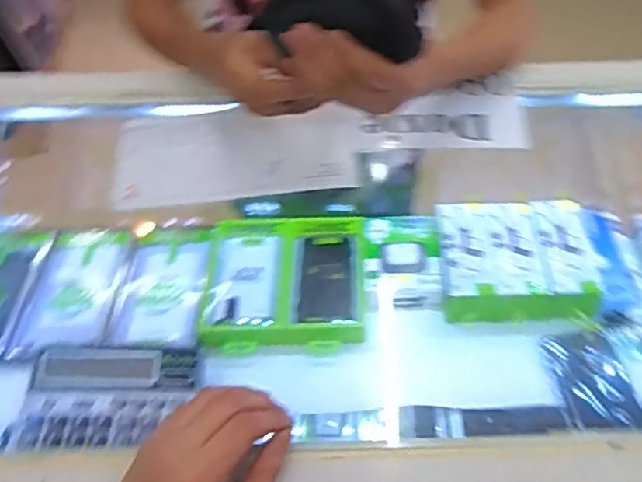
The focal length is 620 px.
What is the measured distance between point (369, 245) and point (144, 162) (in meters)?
0.330

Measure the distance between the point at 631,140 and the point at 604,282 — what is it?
0.731ft

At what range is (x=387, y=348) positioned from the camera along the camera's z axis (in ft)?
2.463

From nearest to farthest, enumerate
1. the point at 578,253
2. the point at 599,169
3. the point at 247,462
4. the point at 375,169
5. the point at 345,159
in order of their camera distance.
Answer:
the point at 247,462
the point at 345,159
the point at 578,253
the point at 599,169
the point at 375,169

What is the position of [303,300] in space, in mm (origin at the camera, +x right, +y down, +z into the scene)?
(-20, 74, 770)

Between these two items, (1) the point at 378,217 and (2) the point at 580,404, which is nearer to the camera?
(2) the point at 580,404

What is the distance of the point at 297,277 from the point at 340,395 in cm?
15.6

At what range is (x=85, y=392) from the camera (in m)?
0.693

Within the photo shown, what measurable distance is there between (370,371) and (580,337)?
260mm

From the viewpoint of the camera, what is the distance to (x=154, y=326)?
76.2 cm

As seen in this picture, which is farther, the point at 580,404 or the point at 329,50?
the point at 580,404

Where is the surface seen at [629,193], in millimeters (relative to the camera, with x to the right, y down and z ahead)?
(437, -67, 838)

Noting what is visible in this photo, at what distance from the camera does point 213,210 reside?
1.008 metres

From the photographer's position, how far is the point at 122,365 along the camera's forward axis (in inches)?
27.44

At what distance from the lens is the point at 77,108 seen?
62.5 centimetres

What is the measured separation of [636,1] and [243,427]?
82.84 inches

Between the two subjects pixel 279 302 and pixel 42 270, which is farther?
pixel 42 270

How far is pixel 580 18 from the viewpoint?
1998 millimetres

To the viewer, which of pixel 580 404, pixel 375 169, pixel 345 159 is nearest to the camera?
pixel 345 159

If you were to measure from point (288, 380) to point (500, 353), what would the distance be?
0.846 feet

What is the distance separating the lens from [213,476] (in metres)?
0.378

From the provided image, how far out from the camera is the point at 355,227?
0.823m

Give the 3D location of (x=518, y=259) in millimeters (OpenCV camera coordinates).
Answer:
(244, 23, 745)
